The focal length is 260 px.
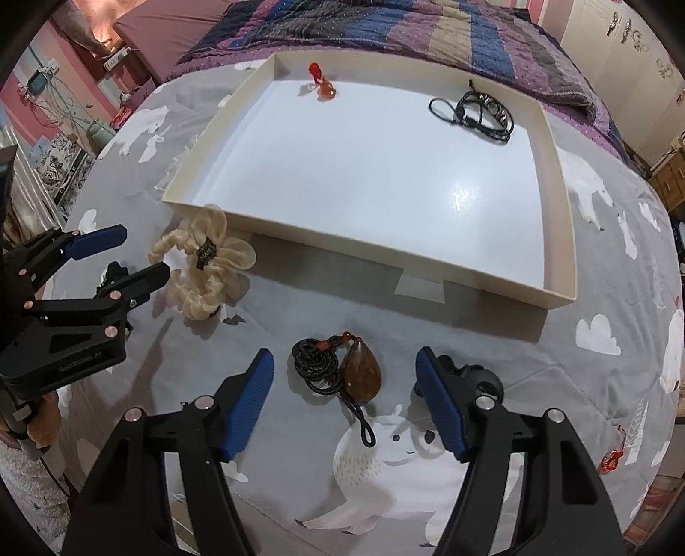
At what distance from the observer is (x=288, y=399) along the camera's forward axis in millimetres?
162

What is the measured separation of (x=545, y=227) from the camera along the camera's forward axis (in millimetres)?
179

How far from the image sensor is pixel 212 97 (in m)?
0.264

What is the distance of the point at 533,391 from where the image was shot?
0.148m

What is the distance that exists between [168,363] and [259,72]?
32.0 centimetres

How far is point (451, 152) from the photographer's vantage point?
20.6 cm

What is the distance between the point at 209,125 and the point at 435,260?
0.763ft

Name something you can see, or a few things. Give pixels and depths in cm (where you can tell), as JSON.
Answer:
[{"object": "pendant", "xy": [362, 374], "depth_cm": 15.4}, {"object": "blanket", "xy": [514, 364], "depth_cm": 15.6}, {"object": "tray", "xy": [420, 261], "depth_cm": 15.6}, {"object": "bracelet", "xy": [484, 111]}]

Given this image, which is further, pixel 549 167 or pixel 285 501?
pixel 549 167

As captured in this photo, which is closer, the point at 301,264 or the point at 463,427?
the point at 463,427

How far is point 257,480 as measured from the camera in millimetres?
145

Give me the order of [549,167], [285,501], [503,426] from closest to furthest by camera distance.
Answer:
1. [503,426]
2. [285,501]
3. [549,167]

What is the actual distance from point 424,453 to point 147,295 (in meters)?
0.206

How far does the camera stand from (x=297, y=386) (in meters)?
0.164

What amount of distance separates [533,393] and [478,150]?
21.8cm

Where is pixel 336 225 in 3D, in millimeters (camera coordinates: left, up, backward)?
(5, 41, -193)

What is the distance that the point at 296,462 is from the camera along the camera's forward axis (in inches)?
5.84

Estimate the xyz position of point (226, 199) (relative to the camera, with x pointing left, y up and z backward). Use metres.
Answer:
(0.103, 0.072, -0.209)
